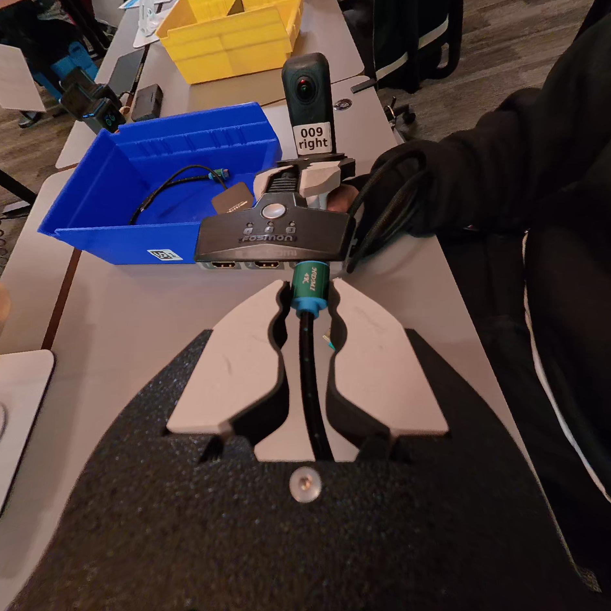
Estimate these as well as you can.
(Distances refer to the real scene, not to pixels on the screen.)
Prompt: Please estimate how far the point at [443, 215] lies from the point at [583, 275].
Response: around 143 mm

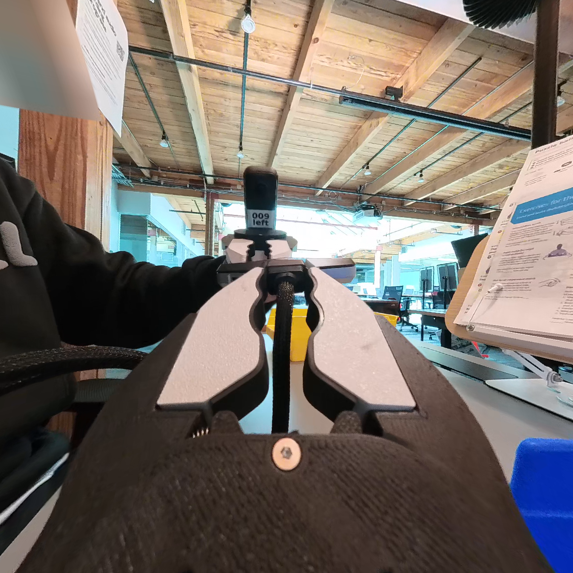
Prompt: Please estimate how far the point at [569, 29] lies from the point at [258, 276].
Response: around 3062 mm

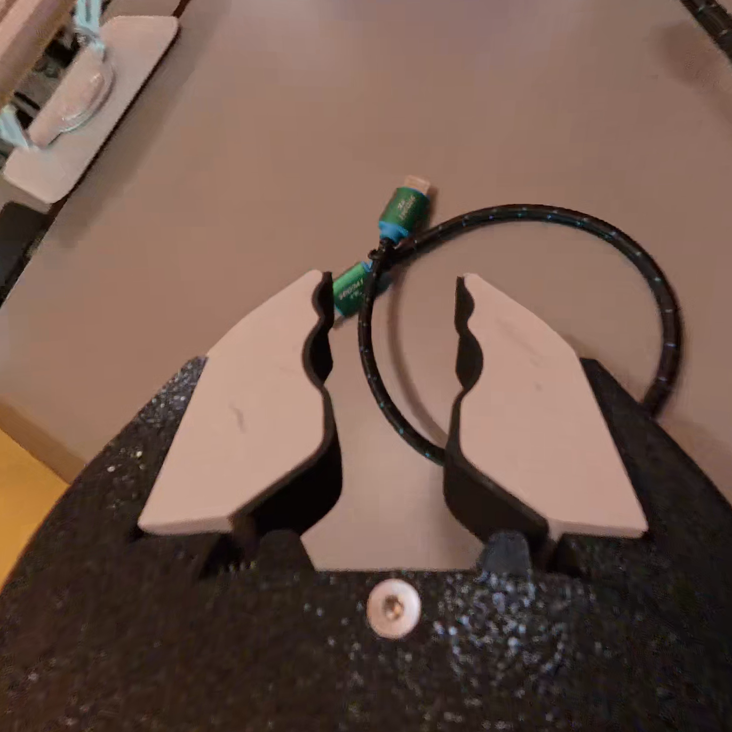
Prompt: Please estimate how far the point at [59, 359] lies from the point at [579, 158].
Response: around 383 mm

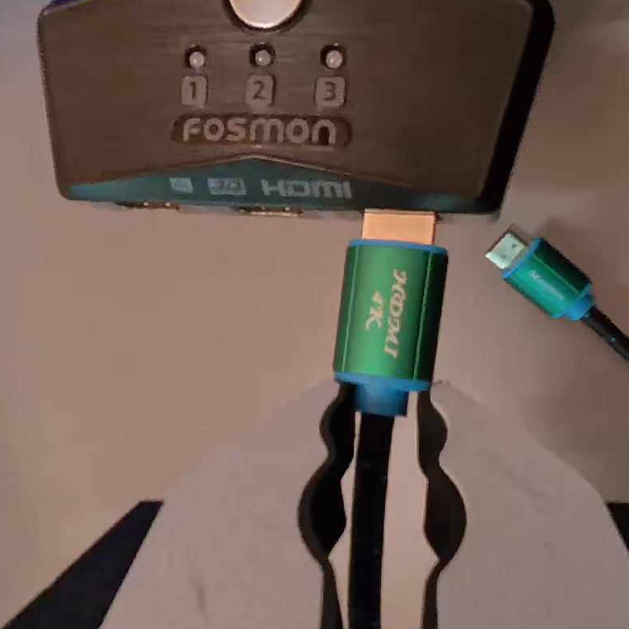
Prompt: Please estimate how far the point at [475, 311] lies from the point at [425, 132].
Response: around 160 mm

